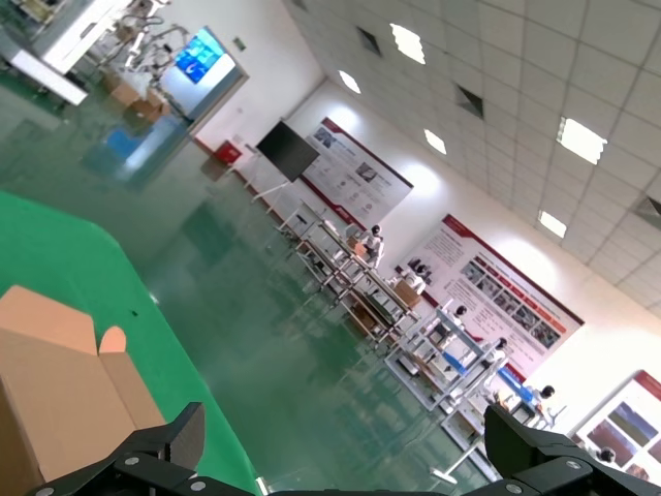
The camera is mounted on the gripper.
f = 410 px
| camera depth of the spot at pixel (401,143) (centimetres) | 735 |
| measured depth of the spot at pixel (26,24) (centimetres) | 484 |
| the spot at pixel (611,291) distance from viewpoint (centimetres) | 588 |
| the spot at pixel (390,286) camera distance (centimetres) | 640 |
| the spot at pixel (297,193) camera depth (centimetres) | 746 |
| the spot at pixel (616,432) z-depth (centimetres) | 519 |
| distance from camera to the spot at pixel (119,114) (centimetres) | 535 |
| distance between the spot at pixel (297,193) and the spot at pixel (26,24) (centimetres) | 437 |
